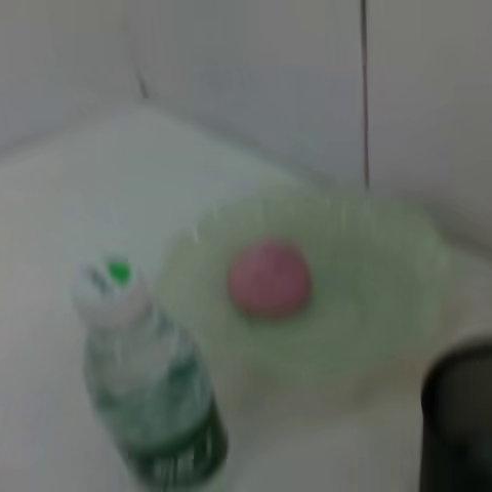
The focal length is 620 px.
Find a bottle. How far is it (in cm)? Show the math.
Pixel: (148, 409)
Opposite edges: (90, 396), (200, 355)
Apparent size = √((200 - 90)² + (396 - 355)²) = 117 px
Real size ≈ 5.7 cm
Distance from the camera = focal length × real size / apparent size = 620 × 5.7 / 117 = 30.2 cm
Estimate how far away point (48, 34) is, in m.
0.721
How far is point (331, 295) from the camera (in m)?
0.503
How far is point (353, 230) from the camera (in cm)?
52.5
